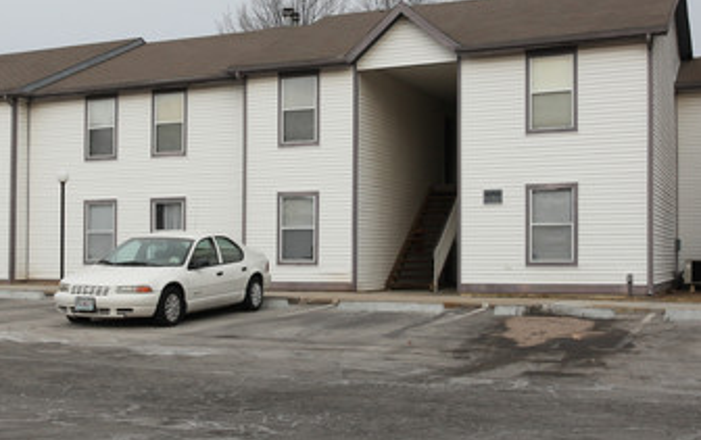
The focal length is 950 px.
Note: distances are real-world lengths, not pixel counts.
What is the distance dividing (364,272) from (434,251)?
2394 mm

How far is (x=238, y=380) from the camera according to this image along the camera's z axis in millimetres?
9770

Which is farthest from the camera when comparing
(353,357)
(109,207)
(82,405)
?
(109,207)

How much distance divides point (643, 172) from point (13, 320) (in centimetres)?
1206

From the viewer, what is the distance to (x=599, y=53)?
1934 centimetres

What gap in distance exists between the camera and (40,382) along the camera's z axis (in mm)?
9520

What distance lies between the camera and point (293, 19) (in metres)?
29.8

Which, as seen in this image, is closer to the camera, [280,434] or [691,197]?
[280,434]

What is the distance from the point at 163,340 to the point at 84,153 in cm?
1305

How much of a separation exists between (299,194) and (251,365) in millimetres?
10884

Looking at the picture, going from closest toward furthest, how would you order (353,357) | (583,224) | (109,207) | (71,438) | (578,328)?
(71,438), (353,357), (578,328), (583,224), (109,207)

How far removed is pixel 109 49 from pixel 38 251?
6.74 metres

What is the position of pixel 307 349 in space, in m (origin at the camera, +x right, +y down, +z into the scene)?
(-0.56, 1.66, 12.32)

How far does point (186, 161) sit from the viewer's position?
23516 mm

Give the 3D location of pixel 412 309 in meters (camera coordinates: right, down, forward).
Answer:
(1.08, 1.59, 17.15)

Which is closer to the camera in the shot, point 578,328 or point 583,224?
point 578,328

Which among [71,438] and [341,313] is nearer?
[71,438]

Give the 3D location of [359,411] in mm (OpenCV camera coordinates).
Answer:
(72, 1621, 8157)

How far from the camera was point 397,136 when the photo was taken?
76.8 ft

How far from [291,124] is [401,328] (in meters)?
8.48

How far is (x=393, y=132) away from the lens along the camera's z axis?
23.1 meters

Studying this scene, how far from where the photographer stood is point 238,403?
8517 mm

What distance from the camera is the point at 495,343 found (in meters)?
12.9
